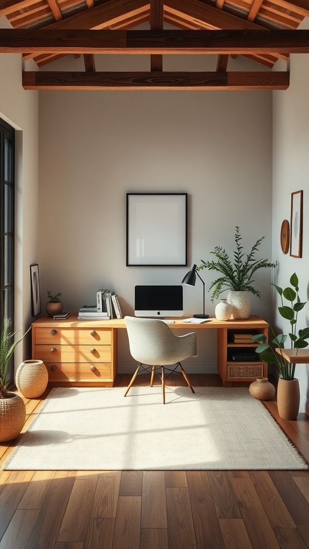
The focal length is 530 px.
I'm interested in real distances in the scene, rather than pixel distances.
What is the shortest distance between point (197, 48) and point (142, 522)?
297cm

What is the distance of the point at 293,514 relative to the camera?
2.57m

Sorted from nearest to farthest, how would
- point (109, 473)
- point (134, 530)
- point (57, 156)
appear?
point (134, 530) → point (109, 473) → point (57, 156)

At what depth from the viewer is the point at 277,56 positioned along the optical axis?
15.8ft

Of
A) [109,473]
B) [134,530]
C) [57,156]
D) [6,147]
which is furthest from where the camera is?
[57,156]

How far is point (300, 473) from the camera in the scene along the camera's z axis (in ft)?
10.0

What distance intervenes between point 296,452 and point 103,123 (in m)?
3.65

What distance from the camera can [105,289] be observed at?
5.44 m

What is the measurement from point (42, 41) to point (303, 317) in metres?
2.86

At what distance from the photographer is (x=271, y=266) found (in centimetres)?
520

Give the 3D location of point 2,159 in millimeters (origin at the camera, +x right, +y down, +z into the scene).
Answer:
(-1284, -975, 4520)

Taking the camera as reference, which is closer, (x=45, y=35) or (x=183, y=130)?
(x=45, y=35)

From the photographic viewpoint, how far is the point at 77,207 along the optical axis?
546 cm

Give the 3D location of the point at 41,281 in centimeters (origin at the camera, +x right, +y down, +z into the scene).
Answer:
(-117, 7, 548)

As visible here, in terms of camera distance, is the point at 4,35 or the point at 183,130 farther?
the point at 183,130

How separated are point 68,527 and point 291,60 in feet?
13.6

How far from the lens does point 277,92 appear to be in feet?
17.1

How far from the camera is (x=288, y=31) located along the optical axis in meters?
3.61

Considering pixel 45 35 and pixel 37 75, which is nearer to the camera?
pixel 45 35

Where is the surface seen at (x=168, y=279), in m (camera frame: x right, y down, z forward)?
(0.15, 0.05, 5.50)

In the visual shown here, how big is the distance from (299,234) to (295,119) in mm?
1010

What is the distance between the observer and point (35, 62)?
205 inches

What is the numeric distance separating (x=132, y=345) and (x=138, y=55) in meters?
2.98
